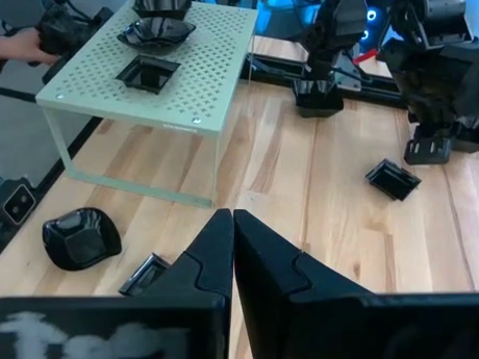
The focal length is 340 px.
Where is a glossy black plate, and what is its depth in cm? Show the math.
Position in the image: (161, 1)
Edges: (134, 3), (191, 3)
Apparent size = 191 - 134 = 57 px
Physical size ≈ 8.8 cm
Distance = focal length × physical size / apparent size = 340 × 8.8 / 57 = 52.5 cm
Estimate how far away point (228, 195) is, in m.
0.51
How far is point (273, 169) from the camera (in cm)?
54.3
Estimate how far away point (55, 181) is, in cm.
51.5
